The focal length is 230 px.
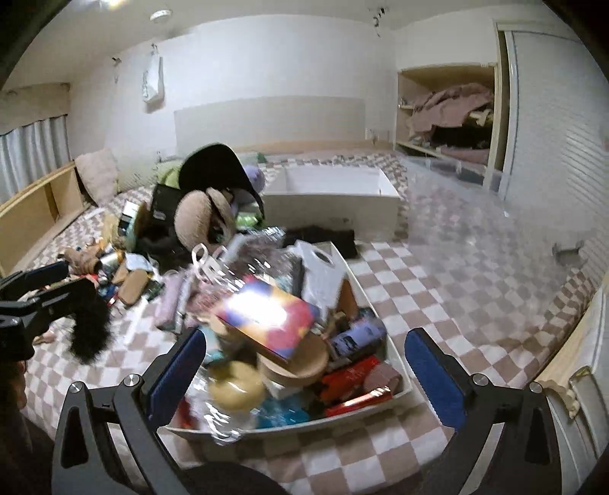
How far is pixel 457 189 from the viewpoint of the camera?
0.254m

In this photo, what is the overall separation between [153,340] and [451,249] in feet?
1.639

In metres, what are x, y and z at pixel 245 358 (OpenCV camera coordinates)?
(-0.069, 0.108, 0.244)

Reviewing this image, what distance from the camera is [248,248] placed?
1.118ft

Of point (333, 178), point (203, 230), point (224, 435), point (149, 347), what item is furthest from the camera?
point (333, 178)

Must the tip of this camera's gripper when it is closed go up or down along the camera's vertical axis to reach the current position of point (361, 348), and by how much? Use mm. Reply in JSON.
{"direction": "down", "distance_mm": 59}

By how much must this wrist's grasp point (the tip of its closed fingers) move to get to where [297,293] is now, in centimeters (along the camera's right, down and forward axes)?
(-1.2, -0.1, 14.1)

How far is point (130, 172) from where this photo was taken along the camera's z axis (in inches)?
40.02

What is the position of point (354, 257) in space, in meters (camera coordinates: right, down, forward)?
(0.098, -0.010, 0.482)

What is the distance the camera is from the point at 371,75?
1084mm

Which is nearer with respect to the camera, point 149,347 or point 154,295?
point 149,347

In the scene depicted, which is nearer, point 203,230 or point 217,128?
point 203,230

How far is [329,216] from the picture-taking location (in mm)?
512

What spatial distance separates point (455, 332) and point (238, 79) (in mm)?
1455

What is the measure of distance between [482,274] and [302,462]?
1.015 ft

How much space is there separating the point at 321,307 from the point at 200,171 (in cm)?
44.9

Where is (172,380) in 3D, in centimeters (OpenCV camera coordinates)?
(-5.1, 4.5, 7.1)

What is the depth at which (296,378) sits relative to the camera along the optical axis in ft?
0.612

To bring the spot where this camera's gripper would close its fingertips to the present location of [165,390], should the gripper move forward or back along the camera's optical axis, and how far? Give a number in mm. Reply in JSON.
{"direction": "back", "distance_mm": 65}

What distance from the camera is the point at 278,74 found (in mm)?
1008

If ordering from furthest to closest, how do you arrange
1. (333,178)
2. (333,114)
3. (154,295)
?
(333,114) > (333,178) > (154,295)

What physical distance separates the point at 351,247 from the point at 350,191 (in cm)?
31.3

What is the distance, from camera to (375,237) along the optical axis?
1.735 ft

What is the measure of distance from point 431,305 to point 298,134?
4.112 ft

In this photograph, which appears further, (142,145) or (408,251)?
(142,145)

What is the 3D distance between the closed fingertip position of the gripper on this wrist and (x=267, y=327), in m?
0.086

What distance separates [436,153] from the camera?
1069 mm
